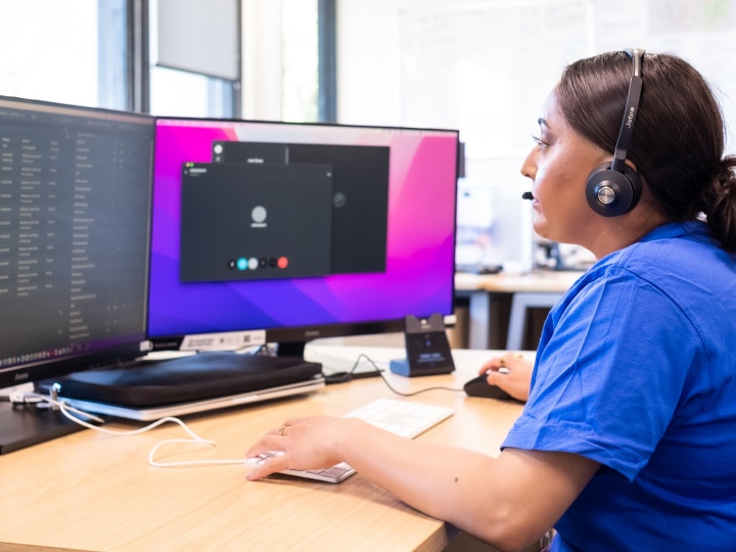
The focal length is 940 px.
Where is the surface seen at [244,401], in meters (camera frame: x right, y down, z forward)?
(-0.20, 0.20, 1.49)

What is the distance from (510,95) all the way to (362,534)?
15.2 feet

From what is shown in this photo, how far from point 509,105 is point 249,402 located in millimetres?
4114

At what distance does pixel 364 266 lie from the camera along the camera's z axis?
179 cm

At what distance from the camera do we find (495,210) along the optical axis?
431 cm

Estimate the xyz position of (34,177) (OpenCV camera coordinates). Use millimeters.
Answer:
(-463, -137, 1289)

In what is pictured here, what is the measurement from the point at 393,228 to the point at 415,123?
377 centimetres

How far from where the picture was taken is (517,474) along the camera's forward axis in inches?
36.8

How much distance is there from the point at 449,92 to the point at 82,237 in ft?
13.9

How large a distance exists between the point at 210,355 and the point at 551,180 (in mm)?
788

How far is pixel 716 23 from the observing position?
497 centimetres

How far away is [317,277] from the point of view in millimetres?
1740

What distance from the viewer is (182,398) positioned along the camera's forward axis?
4.61 ft

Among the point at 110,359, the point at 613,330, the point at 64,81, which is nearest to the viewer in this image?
the point at 613,330

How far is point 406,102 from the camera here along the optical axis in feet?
18.0

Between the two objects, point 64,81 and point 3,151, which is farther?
point 64,81

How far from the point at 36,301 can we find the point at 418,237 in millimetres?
789

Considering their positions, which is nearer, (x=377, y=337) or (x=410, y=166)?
(x=410, y=166)

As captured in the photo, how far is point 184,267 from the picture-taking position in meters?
1.59

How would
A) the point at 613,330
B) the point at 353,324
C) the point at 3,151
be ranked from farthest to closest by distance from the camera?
the point at 353,324
the point at 3,151
the point at 613,330

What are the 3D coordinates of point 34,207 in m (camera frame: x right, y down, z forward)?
(-0.46, -0.10, 1.29)

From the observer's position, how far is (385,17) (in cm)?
548
